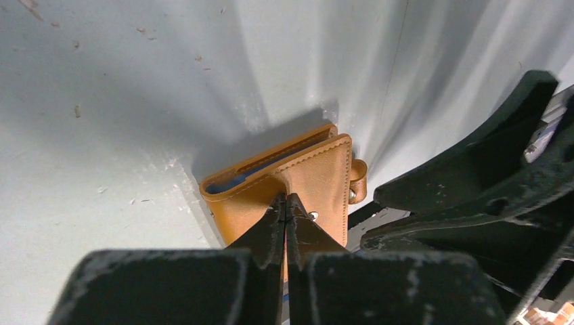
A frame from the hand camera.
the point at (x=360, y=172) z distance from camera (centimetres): 18.0
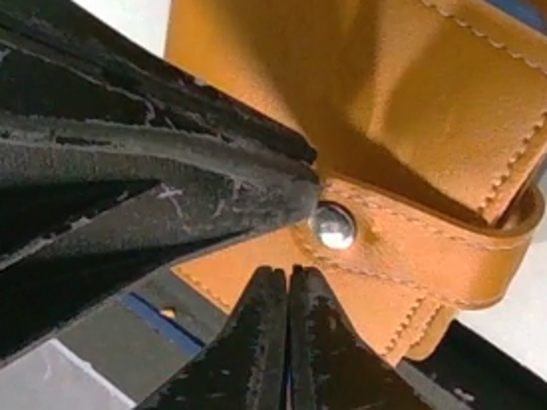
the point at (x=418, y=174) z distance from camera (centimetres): 14.6
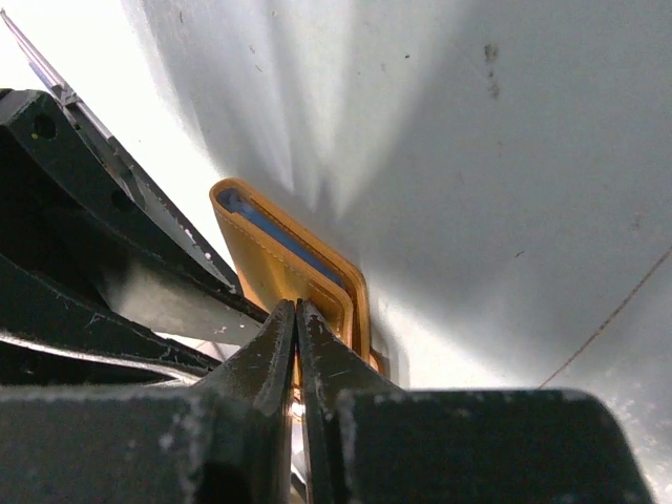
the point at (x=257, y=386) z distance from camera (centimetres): 7.6
